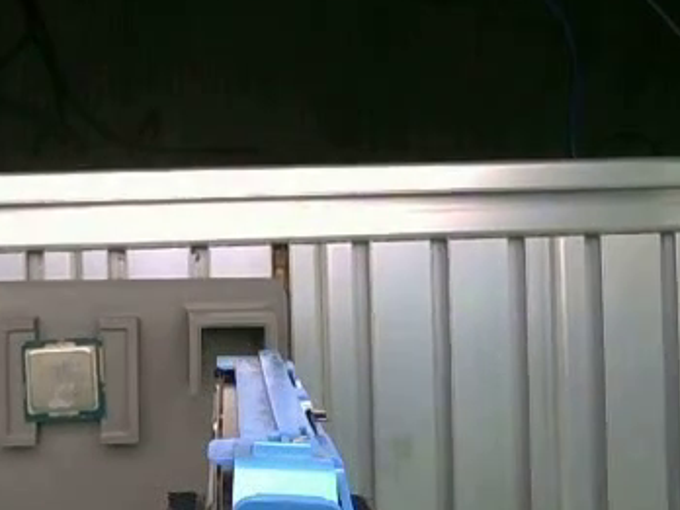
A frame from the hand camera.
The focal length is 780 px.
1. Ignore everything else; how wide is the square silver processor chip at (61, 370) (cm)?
3.4 centimetres
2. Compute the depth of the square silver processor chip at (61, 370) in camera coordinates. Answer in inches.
13.9 inches
